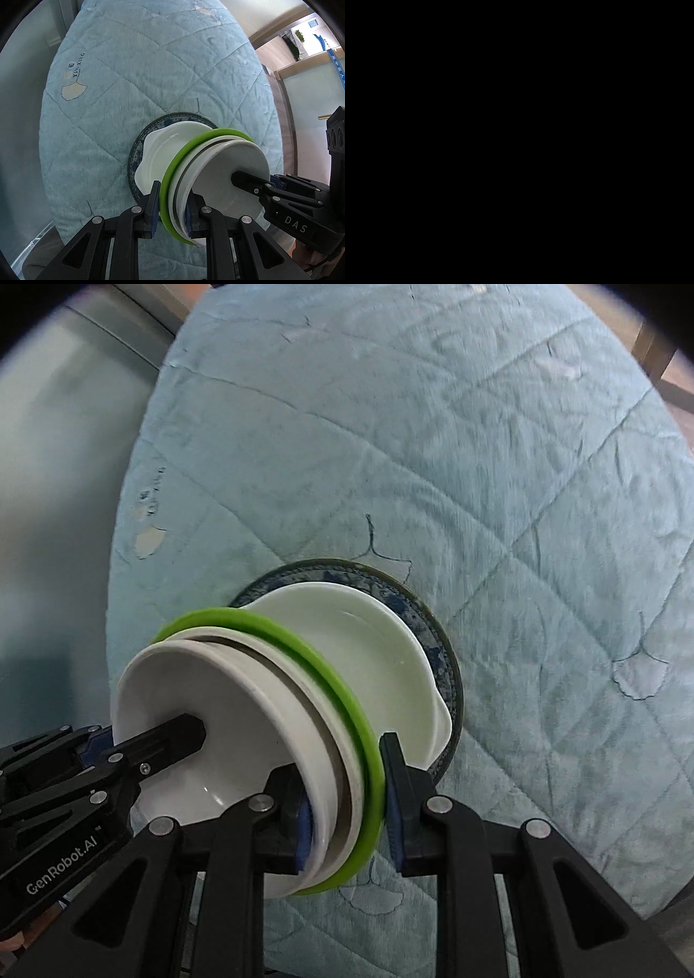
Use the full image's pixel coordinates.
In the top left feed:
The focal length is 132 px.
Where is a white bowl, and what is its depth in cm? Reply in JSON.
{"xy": [170, 148], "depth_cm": 18.3}
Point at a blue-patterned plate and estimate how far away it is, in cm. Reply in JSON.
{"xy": [135, 155], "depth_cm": 17.5}
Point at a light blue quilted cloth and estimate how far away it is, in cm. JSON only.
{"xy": [134, 65], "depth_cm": 18.9}
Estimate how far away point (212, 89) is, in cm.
23.6
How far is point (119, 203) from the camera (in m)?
0.18
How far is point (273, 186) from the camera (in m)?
0.10
